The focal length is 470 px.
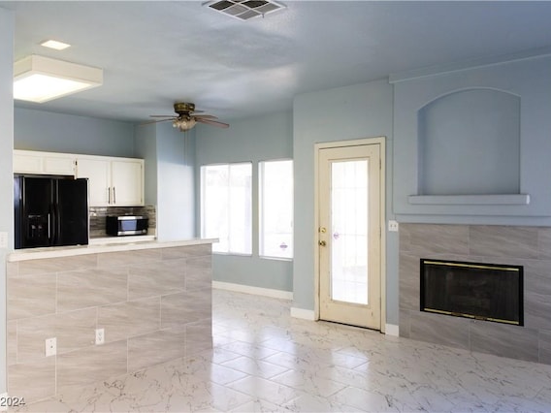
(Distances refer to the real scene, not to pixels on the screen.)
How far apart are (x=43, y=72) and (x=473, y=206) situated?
4.12 metres

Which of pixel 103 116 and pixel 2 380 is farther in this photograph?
pixel 103 116

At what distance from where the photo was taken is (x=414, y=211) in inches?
188

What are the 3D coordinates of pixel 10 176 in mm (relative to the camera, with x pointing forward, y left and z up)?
(3224, 1805, 201)

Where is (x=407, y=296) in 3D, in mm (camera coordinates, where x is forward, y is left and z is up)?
(4884, -1378, -933)

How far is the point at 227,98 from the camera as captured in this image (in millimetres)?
5975

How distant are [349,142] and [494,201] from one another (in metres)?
1.74

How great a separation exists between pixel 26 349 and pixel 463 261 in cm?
377

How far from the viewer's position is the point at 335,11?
3256 mm

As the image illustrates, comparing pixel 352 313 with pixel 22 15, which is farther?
pixel 352 313

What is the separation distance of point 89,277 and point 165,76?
7.57ft

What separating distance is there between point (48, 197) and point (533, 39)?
552 cm

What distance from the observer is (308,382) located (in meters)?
3.69

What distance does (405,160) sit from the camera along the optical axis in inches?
191

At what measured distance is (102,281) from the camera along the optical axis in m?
3.72

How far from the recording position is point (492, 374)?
384 cm

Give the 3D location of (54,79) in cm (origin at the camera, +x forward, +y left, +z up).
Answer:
(443, 207, 119)

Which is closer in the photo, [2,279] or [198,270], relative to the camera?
[2,279]

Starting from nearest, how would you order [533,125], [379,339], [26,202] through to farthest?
[533,125] < [379,339] < [26,202]

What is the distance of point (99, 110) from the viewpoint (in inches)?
263

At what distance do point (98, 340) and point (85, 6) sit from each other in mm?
2460

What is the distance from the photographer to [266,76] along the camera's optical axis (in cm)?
495

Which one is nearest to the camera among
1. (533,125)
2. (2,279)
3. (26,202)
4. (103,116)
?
(2,279)
